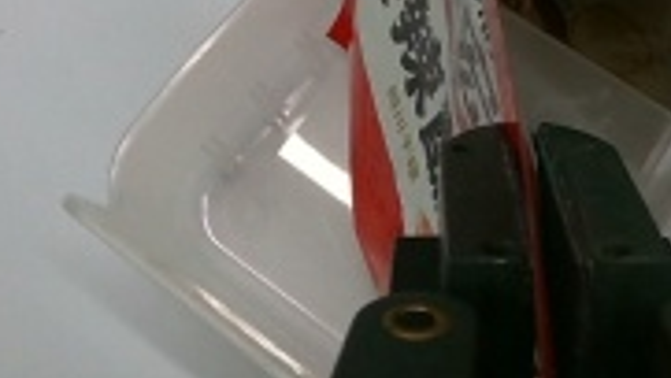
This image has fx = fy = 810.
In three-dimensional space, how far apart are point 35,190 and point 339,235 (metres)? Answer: Looks like 0.110 metres.
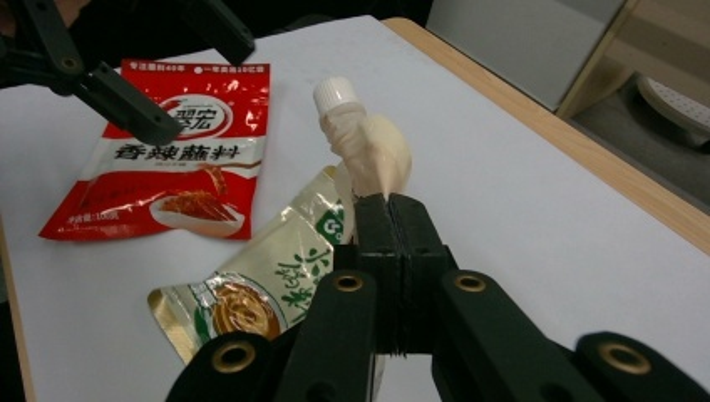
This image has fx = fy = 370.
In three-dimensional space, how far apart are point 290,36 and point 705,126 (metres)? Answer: Looks like 1.732 metres.
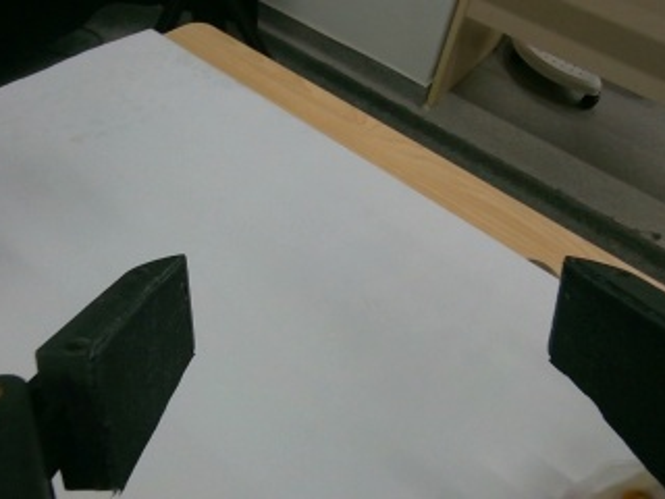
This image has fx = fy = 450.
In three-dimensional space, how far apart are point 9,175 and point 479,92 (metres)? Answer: Looks like 1.607 metres.
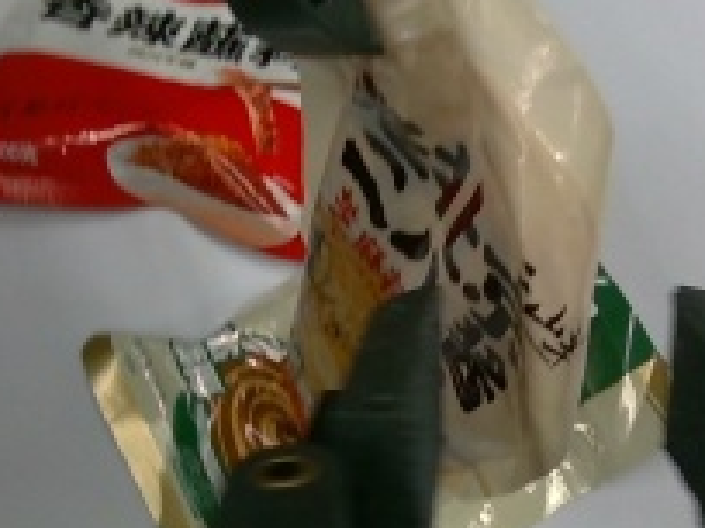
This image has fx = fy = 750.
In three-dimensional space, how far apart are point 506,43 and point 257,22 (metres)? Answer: Looks like 0.037 metres.
